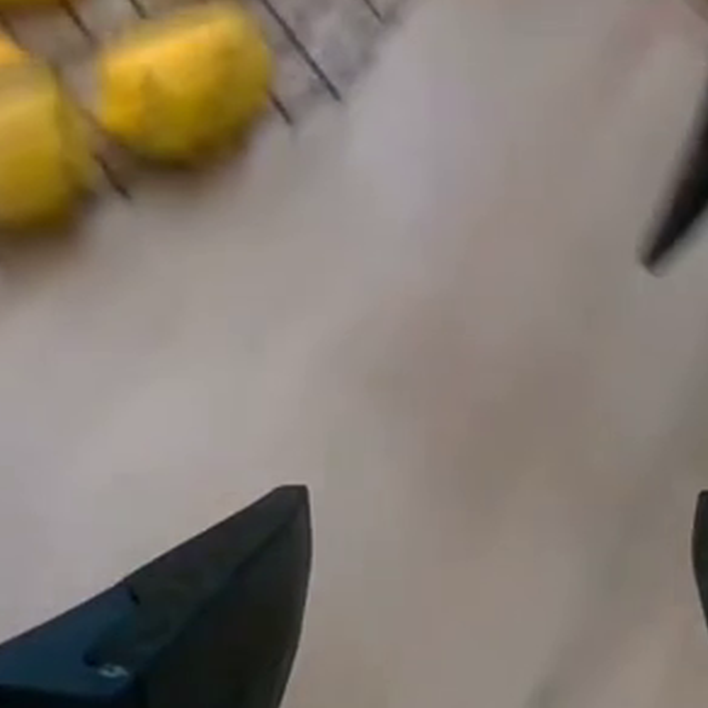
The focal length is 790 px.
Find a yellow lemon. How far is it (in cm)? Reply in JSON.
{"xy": [185, 81], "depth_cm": 27.3}
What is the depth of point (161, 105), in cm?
27.5
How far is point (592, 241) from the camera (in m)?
0.36
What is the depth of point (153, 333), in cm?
28.7
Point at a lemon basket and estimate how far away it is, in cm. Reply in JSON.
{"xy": [23, 71], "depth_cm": 24.9}
